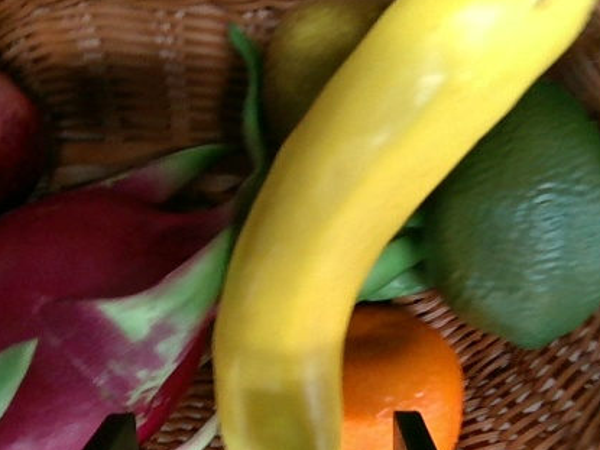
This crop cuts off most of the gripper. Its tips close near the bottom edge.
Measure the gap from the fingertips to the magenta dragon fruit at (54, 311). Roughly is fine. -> Roughly 7cm
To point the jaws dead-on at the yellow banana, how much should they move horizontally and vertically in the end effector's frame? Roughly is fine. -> 3cm right, then 7cm up
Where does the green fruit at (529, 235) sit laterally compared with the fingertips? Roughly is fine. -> 8cm right
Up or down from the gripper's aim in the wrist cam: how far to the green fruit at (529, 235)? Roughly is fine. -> 6cm up
